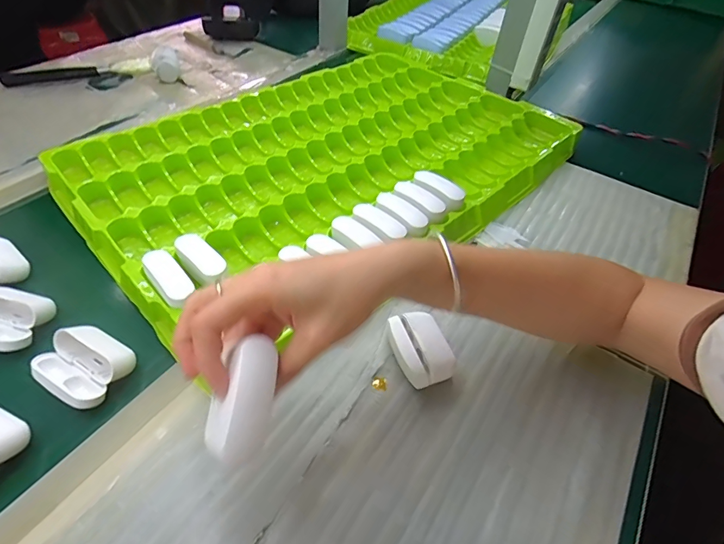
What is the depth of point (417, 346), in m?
0.327
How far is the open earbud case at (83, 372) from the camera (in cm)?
31.9
